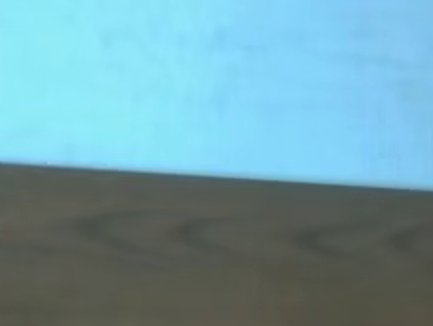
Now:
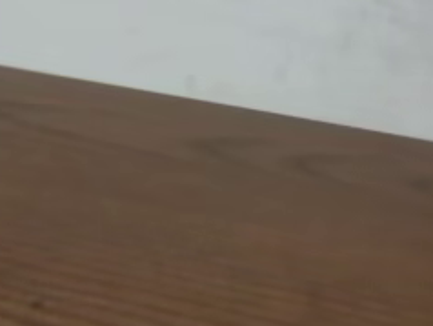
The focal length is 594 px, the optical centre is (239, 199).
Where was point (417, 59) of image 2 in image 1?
[294, 108]
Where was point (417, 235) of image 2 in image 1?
[302, 305]
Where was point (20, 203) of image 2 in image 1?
out of view
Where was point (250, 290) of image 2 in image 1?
out of view
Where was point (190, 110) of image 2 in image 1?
[68, 181]
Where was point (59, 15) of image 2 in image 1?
out of view
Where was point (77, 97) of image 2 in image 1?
out of view
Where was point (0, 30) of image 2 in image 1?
out of view
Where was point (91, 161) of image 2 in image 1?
out of view
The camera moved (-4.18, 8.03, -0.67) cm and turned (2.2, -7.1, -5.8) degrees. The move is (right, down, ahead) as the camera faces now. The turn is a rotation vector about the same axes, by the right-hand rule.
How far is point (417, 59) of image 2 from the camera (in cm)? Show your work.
Same point in image 1: (294, 108)
Lens distortion: small
Corrected for the turn = (294, 108) rotated by (-2.2, 7.1, 5.8) degrees = (377, 139)
Shift in y = 139 − 59 = 80 px
Pixels from centre = 139 − 199 = -60 px
Depth = (focal length × move down − pixels from centre × move ahead) / shift = (594 × 8.03 − (-60) × (-0.67)) / 80 = (4769.82 − 40.2) / 80 = 4729.62 / 80 = 59.1 cm
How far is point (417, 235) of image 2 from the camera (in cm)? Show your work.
Same point in image 1: (302, 305)
Lens distortion: small
Corrected for the turn = (302, 305) rotated by (-2.2, 7.1, 5.8) degrees = (366, 341)
Shift in y = 341 − 235 = 106 px
Pixels from centre = 341 − 199 = 142 px
Depth = (focal length × move down − pixels from centre × move ahead) / shift = (594 × 8.03 − 142 × (-0.67)) / 106 = (4769.82 − (-95.14)) / 106 = 4864.96 / 106 = 45.9 cm
